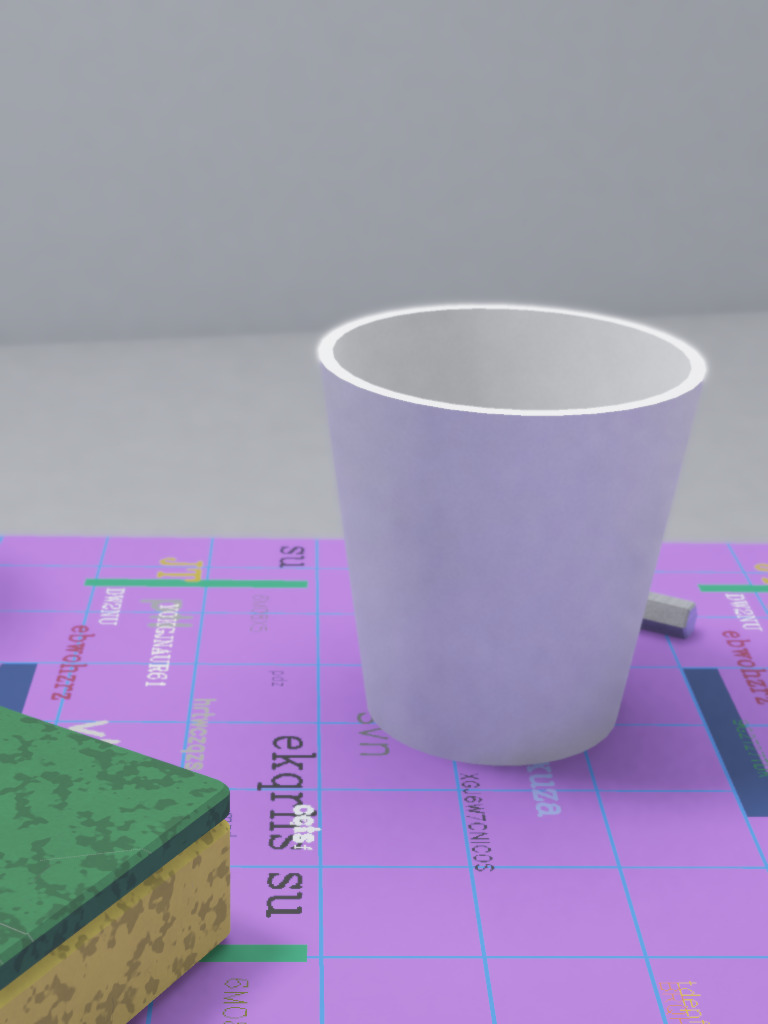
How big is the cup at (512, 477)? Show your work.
Physical size ≈ 10.4 cm
Endpoints: (512, 306), (512, 765)
Size in the image = 765 − 306 = 459 px
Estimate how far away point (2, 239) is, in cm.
292.1
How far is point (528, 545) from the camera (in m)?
0.343
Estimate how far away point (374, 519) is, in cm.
35.5
